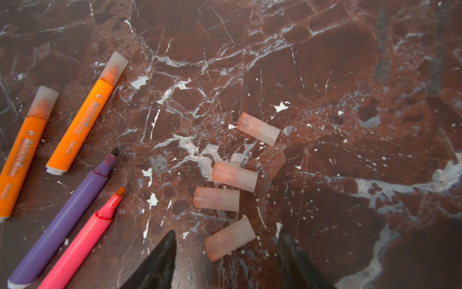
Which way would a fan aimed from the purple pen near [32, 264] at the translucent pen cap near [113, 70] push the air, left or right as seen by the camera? Right
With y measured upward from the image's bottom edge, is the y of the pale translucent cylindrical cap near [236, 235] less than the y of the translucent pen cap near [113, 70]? Yes
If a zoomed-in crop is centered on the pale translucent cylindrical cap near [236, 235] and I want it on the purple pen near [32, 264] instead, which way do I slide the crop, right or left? Left
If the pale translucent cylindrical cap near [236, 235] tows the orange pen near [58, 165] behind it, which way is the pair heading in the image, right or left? Right
